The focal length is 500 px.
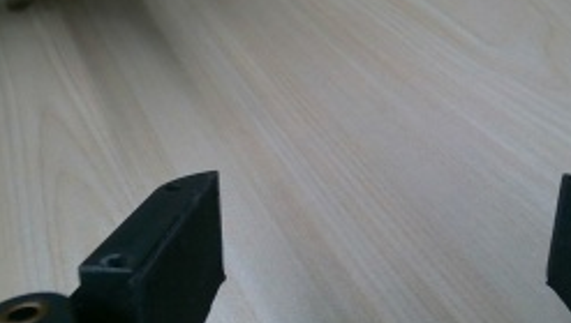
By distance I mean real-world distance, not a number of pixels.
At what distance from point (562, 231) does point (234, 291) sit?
9.4 cm

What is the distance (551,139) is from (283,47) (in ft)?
0.37

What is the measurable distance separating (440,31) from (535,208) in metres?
0.09

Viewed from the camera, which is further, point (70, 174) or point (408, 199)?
point (70, 174)

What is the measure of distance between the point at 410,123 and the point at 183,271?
0.11 metres

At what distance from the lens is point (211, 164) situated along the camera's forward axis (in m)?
0.18

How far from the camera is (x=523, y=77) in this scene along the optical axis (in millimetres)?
169

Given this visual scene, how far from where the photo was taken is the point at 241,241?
161 mm

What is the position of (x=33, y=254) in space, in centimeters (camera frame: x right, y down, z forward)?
(-8.5, 3.2, 18.0)

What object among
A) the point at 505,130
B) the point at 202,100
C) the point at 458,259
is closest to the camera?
the point at 458,259

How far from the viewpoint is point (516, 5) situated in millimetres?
192

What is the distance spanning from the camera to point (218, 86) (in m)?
0.21

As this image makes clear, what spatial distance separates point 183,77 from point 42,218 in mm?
77

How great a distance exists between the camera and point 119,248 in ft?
0.24

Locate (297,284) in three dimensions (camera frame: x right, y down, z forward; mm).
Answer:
(4, 36, 147)

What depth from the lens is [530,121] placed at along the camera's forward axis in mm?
158

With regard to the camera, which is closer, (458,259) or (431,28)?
(458,259)

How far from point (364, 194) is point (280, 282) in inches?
1.48

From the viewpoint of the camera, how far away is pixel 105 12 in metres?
0.27

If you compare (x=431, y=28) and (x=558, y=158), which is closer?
(x=558, y=158)

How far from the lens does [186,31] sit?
0.24 m

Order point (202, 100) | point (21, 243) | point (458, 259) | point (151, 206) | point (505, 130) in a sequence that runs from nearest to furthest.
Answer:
point (151, 206) < point (458, 259) < point (505, 130) < point (21, 243) < point (202, 100)

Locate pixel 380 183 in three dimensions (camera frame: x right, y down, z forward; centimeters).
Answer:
(3.1, 0.7, 16.0)
